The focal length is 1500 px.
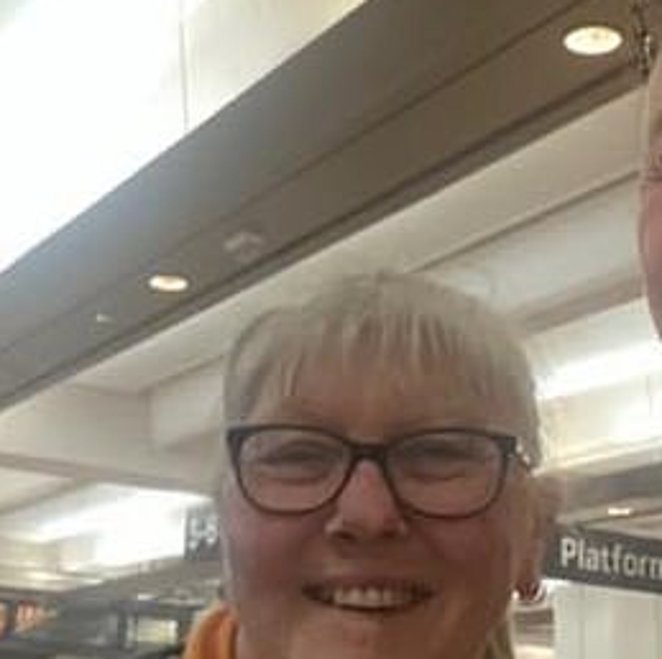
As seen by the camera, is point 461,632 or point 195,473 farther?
point 195,473

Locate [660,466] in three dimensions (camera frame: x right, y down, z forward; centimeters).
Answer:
(18, 7, 85)

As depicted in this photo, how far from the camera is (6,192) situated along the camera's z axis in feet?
8.66

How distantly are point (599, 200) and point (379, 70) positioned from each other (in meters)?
0.67

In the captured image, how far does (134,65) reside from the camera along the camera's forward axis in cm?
252

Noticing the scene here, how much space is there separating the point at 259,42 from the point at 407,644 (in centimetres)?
159

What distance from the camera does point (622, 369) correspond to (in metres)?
1.30

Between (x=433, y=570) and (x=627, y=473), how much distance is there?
1.98ft

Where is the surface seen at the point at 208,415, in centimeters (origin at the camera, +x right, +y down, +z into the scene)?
(-9, 6, 112)

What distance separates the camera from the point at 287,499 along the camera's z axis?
86 cm

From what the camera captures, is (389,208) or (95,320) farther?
(95,320)

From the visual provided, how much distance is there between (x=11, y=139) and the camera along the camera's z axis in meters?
2.61

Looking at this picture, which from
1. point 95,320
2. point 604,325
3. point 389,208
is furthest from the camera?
point 95,320

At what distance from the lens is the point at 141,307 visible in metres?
2.64

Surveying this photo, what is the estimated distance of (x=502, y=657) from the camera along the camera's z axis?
1.01m

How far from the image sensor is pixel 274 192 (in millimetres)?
2124

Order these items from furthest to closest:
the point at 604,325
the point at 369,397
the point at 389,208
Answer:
the point at 389,208 → the point at 604,325 → the point at 369,397

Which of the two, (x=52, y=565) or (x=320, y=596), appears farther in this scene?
(x=52, y=565)

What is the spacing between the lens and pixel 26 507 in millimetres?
3234

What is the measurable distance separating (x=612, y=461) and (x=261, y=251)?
35.9 inches

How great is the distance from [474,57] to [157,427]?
1.14 m

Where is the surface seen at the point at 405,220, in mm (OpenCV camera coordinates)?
(105, -156, 2166)

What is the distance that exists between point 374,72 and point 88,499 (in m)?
1.32
